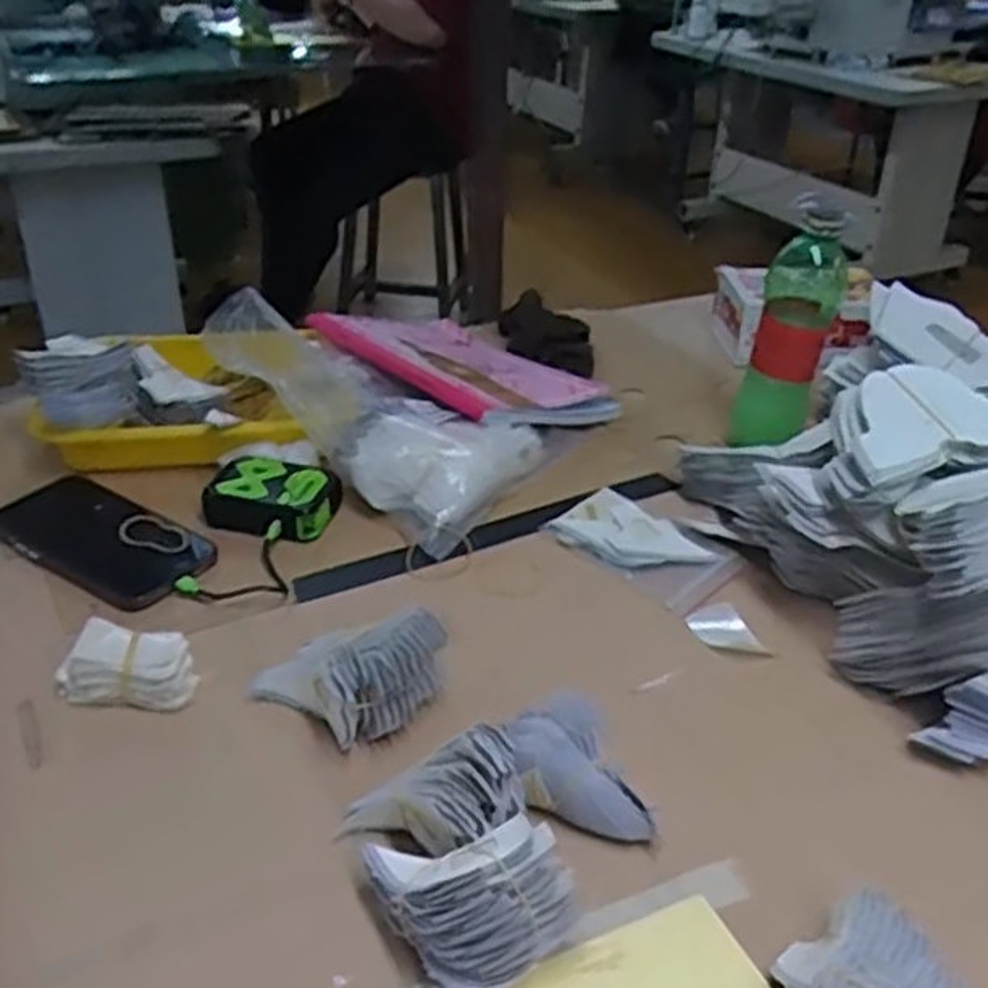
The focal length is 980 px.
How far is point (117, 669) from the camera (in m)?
0.552
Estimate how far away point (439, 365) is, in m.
0.879
